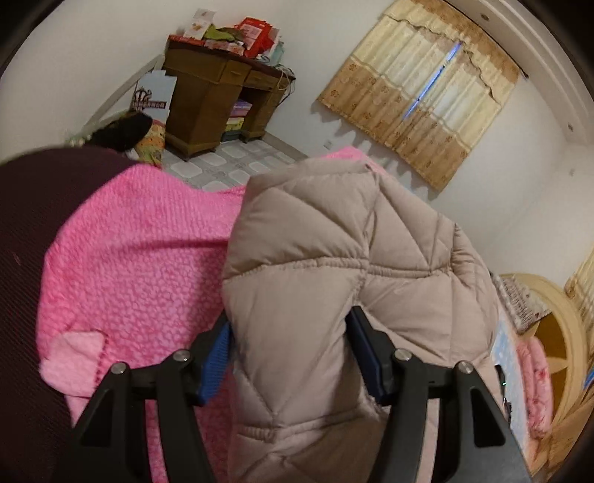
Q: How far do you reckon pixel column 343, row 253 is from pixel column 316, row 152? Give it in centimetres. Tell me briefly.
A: ~220 cm
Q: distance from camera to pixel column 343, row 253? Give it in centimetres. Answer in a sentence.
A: I'd say 11 cm.
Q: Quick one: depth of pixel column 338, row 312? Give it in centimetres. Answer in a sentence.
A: I'd say 10 cm.
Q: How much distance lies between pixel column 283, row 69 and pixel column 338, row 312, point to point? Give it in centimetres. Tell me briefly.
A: 210 cm
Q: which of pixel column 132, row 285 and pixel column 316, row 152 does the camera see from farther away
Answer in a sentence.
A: That would be pixel column 316, row 152.
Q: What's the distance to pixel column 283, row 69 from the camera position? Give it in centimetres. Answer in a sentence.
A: That's 147 cm.
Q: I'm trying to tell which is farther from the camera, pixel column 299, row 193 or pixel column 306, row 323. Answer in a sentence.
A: Pixel column 299, row 193 sits farther back.
